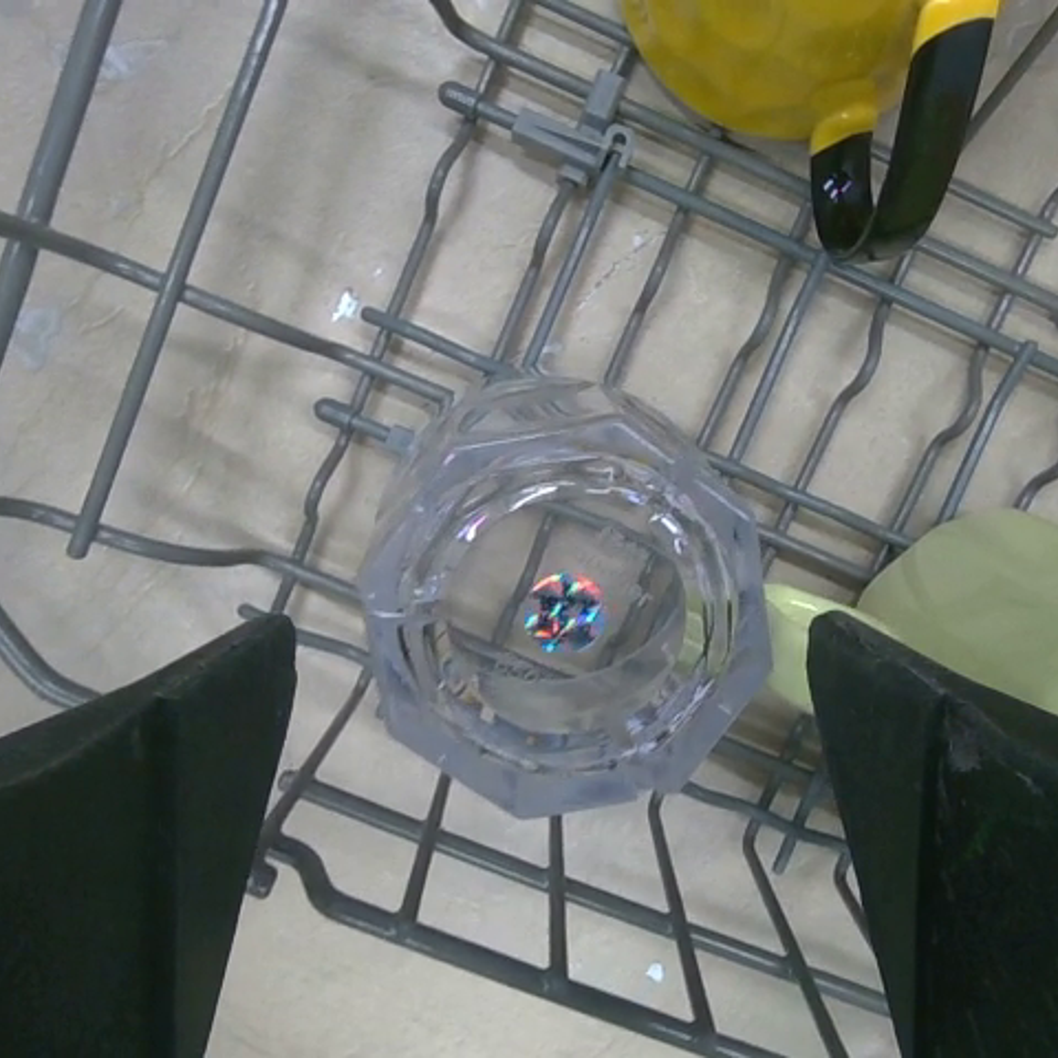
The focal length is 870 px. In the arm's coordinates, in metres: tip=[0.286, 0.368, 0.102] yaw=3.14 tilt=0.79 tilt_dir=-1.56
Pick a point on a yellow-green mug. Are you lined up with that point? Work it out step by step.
Yellow-green mug: at (810, 71)
Where the gripper would land if it went straight down: (550, 632)
Error right in the picture ≈ 0.053 m
Error up in the picture ≈ 0.107 m
Picture right, in the arm's axes = (cos(yaw), sin(yaw)) = (cos(3.14), sin(3.14)) = (-1.000, 0.002)
Picture up, in the arm's axes = (-sin(yaw), cos(yaw)) = (-0.002, -1.000)
Move = error right × picture right + error up × picture up = 0.053 × (-1.000, 0.002) + 0.107 × (-0.002, -1.000) = (-0.053, -0.107) m
Target = tip + move = (0.286, 0.368) + (-0.053, -0.107) = (0.233, 0.261) m
Distance to move = √((-0.053)² + (-0.107)²) = 0.119 m
Lined up (within 0.02 m)? 0.119 ≥ 0.02, so no
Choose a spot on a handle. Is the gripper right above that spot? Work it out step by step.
Handle: at (898, 221)
Where the gripper would land if it went straight down: (550, 632)
Error right in the picture ≈ 0.071 m
Error up in the picture ≈ 0.077 m
Picture right, in the arm's axes = (cos(yaw), sin(yaw)) = (cos(3.14), sin(3.14)) = (-1.000, 0.002)
Picture up, in the arm's axes = (-sin(yaw), cos(yaw)) = (-0.002, -1.000)
Move = error right × picture right + error up × picture up = 0.071 × (-1.000, 0.002) + 0.077 × (-0.002, -1.000) = (-0.071, -0.077) m
Target = tip + move = (0.286, 0.368) + (-0.071, -0.077) = (0.215, 0.291) m
Distance to move = √((-0.071)² + (-0.077)²) = 0.105 m
Lined up (within 0.02 m)? 0.105 ≥ 0.02, so no
